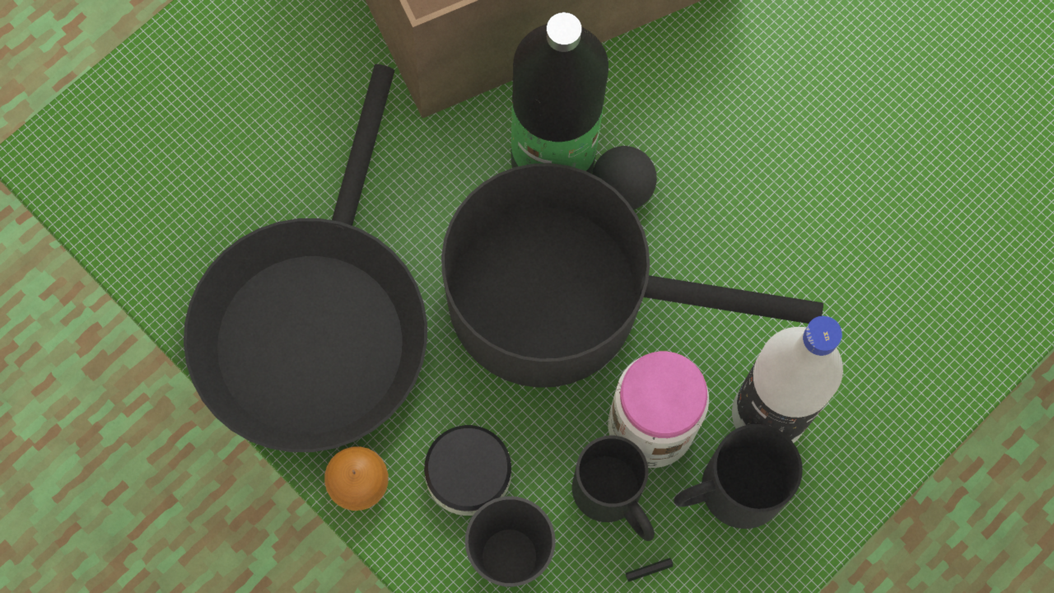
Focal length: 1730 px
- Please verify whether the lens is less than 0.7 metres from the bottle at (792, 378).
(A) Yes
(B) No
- B
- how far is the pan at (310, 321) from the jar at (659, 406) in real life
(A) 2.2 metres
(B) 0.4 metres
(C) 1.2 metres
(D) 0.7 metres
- B
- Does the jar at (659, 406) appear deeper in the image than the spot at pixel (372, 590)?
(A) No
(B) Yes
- A
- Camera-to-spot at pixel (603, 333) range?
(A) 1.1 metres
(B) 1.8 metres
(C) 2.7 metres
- B
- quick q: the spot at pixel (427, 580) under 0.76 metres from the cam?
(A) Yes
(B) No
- B
